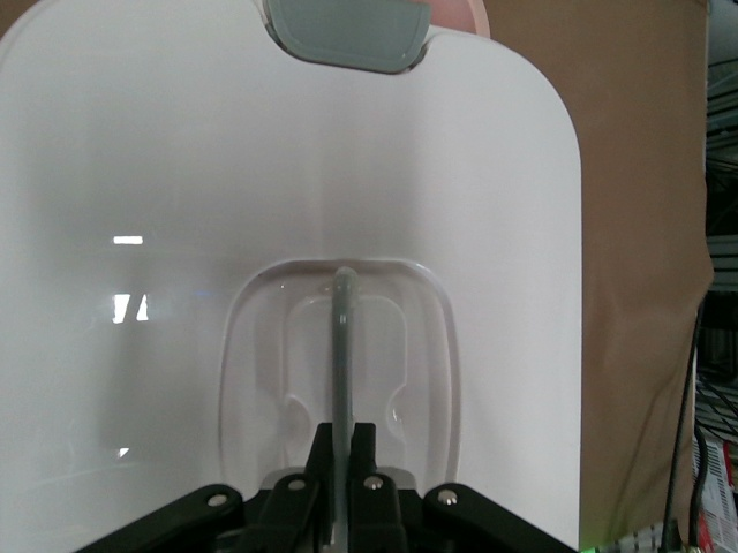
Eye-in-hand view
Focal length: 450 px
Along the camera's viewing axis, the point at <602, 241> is 0.573 m out.
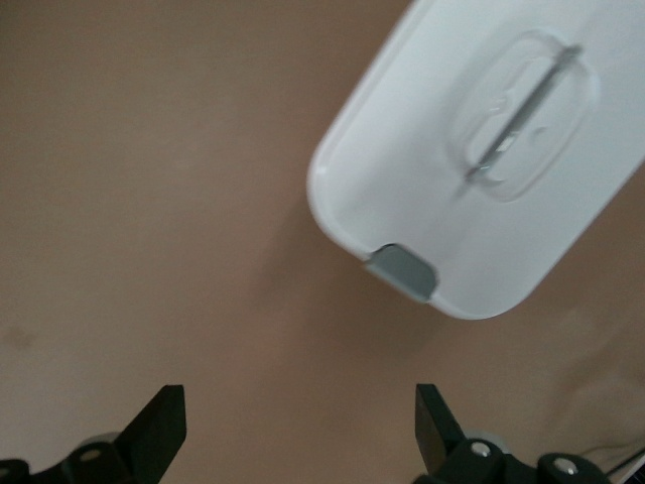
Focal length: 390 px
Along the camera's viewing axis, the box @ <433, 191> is 0.311 m out.
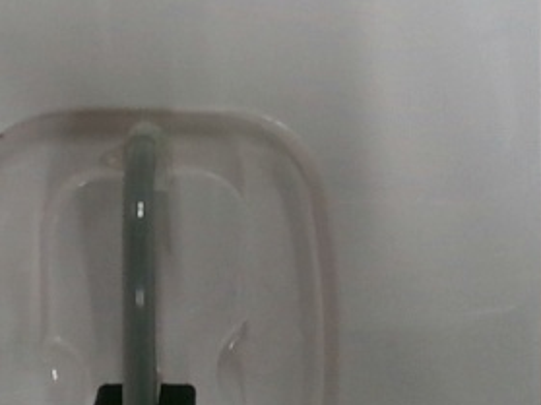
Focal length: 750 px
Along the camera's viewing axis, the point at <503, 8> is 0.204 m out.
